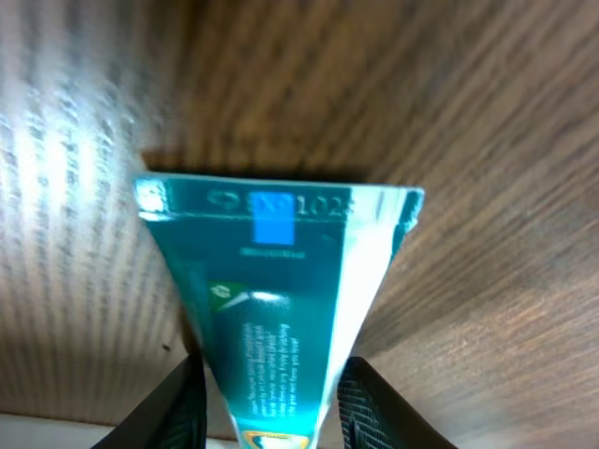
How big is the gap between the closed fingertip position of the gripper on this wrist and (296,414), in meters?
0.012

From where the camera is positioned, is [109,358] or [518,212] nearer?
[518,212]

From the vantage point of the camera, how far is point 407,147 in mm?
49

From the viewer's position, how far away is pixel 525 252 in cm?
6.8

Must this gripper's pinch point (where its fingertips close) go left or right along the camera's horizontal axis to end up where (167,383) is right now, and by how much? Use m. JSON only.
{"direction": "left", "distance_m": 0.020}

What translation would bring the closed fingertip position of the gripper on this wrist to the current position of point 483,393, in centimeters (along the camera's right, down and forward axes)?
(6.0, 1.7, 3.1)

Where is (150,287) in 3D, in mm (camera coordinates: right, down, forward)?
(-26, 11, 70)

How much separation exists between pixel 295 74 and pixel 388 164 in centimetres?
1.7

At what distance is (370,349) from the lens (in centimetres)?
9.6

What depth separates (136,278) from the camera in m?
0.068

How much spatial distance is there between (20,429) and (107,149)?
121mm

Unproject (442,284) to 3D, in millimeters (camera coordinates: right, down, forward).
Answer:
(26, 11, 74)

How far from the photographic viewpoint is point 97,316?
0.254ft

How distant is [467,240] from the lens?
0.211ft

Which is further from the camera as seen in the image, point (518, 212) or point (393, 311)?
point (393, 311)

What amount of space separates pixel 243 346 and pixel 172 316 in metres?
0.019

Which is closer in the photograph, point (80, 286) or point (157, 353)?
point (80, 286)

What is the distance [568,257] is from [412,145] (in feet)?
0.135

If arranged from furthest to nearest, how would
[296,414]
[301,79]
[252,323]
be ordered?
1. [296,414]
2. [252,323]
3. [301,79]

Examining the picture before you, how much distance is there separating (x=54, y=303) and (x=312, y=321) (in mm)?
49

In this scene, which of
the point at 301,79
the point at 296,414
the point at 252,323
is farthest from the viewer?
the point at 296,414

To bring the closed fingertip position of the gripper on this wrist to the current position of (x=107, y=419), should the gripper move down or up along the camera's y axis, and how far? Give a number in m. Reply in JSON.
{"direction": "down", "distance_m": 0.030}

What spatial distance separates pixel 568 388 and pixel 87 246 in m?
0.140

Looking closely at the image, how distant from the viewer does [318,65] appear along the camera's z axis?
0.133 ft

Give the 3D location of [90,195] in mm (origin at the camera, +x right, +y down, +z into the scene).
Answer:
(-28, -4, 52)

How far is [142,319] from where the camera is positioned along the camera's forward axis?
0.080 meters

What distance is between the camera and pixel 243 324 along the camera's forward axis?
6.4 cm
